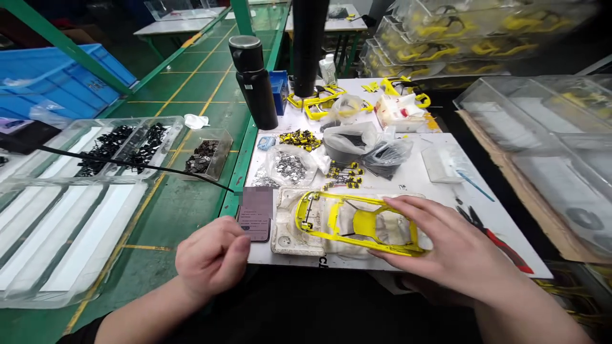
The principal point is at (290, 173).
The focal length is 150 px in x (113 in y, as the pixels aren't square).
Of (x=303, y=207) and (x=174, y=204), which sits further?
(x=174, y=204)

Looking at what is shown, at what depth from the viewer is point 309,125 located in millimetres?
528

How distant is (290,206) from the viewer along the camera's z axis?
0.306 meters

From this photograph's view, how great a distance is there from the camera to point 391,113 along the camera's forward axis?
1.512 ft

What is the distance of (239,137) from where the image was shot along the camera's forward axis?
0.534 meters

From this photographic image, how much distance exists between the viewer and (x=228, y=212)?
36.8cm

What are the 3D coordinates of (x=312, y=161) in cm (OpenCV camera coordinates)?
(5.5, -4.2, 38.4)

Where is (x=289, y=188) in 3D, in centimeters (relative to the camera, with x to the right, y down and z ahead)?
(-0.3, 4.3, 31.8)

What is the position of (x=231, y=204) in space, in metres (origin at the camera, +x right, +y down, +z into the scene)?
(-0.151, 0.102, 0.380)

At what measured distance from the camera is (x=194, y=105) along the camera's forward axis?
0.661 m

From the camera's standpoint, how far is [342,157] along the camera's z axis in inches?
15.95

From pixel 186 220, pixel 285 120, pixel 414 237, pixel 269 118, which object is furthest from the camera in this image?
pixel 285 120

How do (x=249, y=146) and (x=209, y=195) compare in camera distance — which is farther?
(x=249, y=146)

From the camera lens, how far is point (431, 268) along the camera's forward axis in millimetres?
185

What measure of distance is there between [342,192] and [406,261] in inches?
7.79

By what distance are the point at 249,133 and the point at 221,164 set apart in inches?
6.95

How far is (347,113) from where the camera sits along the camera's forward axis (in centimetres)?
51.8

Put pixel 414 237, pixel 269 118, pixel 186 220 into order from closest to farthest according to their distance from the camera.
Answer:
pixel 414 237 → pixel 186 220 → pixel 269 118

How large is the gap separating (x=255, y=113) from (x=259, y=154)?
0.165 metres

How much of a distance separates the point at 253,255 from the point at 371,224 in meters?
0.250

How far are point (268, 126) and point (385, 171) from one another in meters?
0.398

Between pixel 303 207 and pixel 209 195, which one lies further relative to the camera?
pixel 209 195

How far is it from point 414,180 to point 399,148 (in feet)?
0.421
